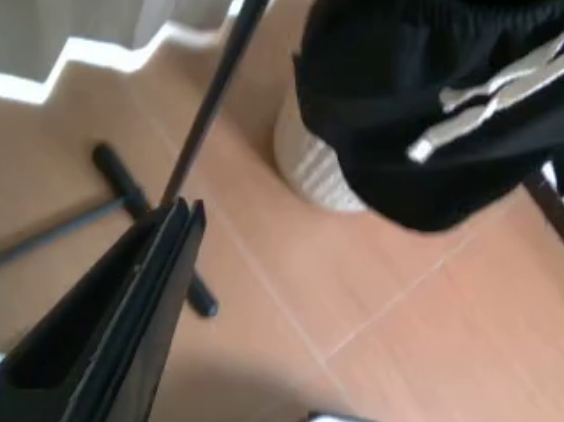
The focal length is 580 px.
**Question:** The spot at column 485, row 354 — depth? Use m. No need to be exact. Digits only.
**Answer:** 1.3

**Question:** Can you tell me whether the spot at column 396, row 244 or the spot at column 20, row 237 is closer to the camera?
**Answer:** spot at column 20, row 237

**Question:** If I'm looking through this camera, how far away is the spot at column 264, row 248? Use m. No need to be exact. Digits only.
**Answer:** 1.3

